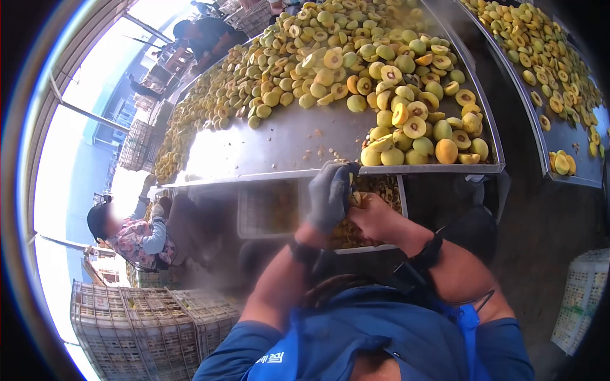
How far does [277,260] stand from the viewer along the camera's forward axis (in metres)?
0.372

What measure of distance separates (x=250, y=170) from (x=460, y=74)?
2.694ft

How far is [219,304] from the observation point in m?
0.755

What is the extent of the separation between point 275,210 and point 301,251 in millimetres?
671

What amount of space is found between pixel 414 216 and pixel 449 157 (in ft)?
1.148

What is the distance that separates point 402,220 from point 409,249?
5.2 centimetres

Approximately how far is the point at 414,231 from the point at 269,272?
28.2 centimetres

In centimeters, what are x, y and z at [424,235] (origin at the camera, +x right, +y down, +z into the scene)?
(17.5, 7.1, 29.6)

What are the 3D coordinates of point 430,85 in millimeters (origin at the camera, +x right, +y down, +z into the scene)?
(315, -315, 438)

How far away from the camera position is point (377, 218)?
0.327m

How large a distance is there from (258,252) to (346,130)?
1.465ft

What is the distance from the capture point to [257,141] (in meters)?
0.702

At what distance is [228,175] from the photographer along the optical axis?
0.751 metres

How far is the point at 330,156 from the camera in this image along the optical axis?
56.1 centimetres

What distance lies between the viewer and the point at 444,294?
0.883 feet

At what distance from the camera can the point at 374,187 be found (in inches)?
29.91

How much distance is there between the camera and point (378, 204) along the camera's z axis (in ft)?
1.110

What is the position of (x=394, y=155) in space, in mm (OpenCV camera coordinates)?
(187, -101, 471)
